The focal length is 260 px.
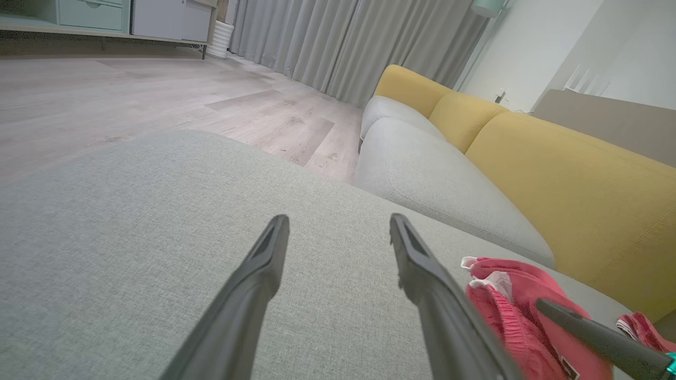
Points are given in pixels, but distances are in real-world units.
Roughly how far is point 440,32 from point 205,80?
2.766m

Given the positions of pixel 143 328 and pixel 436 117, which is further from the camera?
pixel 436 117

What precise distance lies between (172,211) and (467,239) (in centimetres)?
45.6

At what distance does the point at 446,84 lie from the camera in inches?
131.77

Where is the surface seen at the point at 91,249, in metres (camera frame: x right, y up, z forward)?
(-0.201, -0.039, 0.203)

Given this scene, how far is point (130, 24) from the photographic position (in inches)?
64.37

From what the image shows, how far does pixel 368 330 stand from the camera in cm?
23.0

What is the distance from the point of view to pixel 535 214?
35.23 inches

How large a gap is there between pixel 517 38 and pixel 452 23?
44.34 inches

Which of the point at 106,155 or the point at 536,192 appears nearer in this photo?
the point at 106,155

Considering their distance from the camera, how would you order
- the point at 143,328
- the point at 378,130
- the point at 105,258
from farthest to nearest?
1. the point at 378,130
2. the point at 105,258
3. the point at 143,328

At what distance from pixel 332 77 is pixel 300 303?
3.686 m

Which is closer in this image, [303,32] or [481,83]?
[481,83]

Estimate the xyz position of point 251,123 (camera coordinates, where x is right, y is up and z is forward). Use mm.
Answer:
(-531, 478, 1587)

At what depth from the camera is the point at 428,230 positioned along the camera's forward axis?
428mm

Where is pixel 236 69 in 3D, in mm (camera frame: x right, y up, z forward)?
(-1065, 1386, 2695)

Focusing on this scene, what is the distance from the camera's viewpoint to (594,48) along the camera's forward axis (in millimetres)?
1425

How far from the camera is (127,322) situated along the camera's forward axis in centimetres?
17.2

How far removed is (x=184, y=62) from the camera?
2.207 metres

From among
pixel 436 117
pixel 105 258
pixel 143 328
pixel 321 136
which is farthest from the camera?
pixel 436 117

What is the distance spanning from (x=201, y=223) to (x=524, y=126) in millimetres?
1426

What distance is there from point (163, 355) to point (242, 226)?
0.451 ft

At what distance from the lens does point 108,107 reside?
3.672ft
